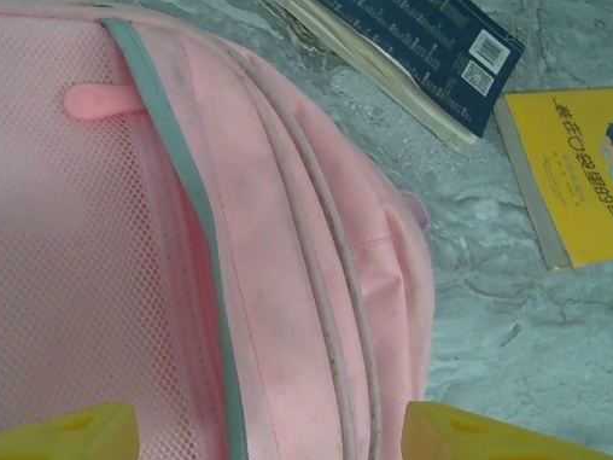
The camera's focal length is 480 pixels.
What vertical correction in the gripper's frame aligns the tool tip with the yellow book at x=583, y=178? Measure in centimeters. Shift 3.5 cm down.
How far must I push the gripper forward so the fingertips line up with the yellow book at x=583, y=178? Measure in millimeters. The yellow book at x=583, y=178 is 290 mm ahead.
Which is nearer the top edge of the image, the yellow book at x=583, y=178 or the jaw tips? The yellow book at x=583, y=178 is nearer the top of the image than the jaw tips.
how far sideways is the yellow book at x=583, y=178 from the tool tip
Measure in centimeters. About 24.6 cm right, I think.
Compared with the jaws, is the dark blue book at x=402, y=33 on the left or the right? Right, that's it.
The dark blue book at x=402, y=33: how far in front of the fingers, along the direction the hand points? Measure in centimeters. 32.3 cm along the approach axis.
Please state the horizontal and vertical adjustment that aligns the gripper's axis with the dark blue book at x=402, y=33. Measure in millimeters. Move 100 mm right and 67 mm up.
